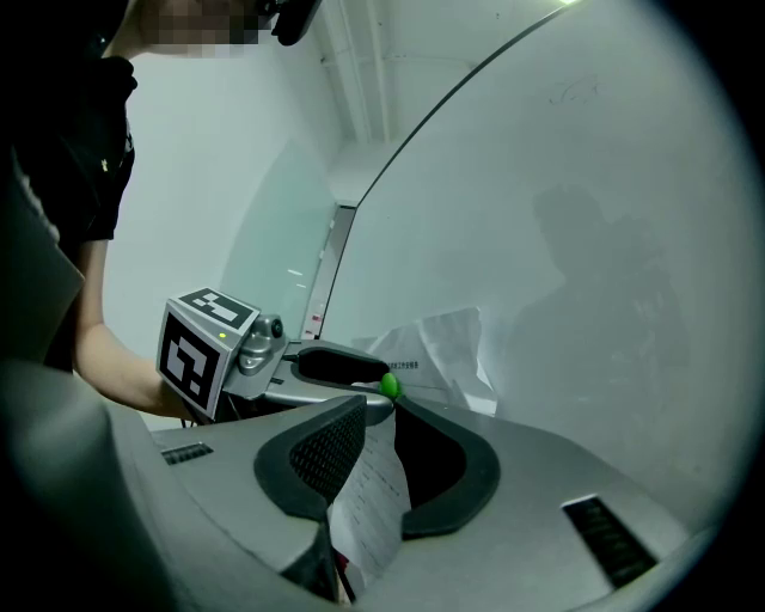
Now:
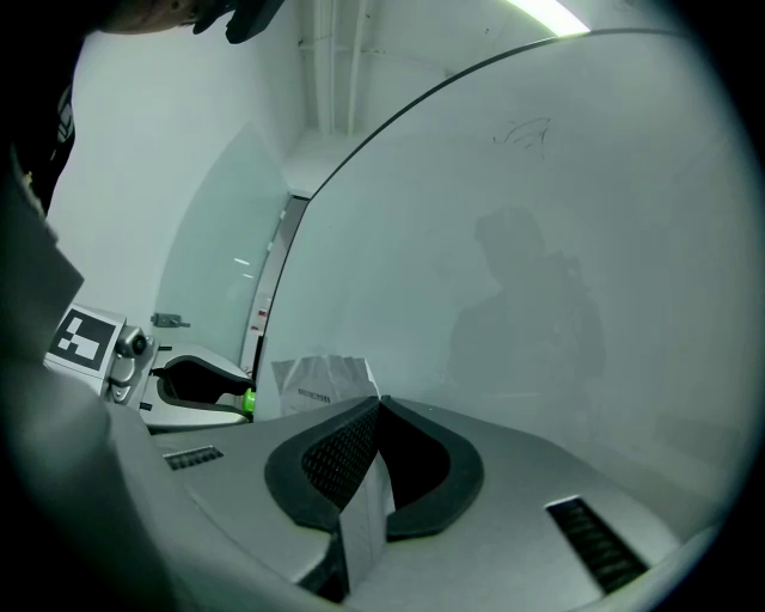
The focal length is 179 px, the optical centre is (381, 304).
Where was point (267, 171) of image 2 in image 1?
[313, 185]
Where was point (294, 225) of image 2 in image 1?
[344, 232]
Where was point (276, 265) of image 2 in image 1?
[329, 273]
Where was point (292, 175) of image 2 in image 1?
[337, 186]
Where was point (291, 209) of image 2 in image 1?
[339, 219]
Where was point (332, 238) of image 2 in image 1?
[391, 230]
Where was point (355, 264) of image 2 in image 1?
[424, 247]
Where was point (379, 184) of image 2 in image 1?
[437, 168]
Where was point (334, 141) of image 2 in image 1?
[372, 150]
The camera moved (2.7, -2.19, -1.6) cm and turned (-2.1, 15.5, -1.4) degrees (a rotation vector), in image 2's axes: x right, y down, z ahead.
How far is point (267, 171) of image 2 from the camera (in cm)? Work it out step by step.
In image 1: (313, 185)
Lens distortion: too large to triangulate
Depth by eye ≈ 108.6 cm
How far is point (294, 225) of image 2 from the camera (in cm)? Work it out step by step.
In image 1: (344, 232)
Lens distortion: too large to triangulate
Depth by eye ≈ 169.3 cm
